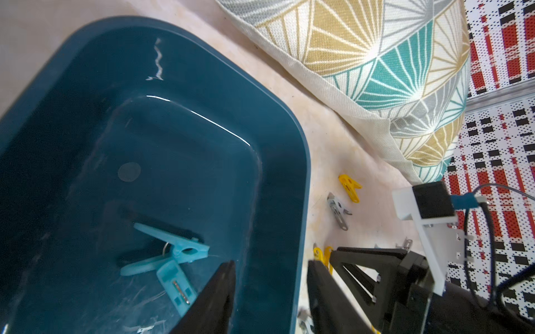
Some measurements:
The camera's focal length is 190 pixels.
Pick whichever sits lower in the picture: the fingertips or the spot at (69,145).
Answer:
In the picture, the fingertips appear lower than the spot at (69,145).
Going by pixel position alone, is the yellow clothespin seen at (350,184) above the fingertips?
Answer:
Yes.
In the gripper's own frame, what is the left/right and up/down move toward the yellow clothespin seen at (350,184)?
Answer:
Shift 131 mm right and 79 mm down.
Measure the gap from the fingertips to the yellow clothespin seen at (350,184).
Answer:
About 252 mm straight-line.
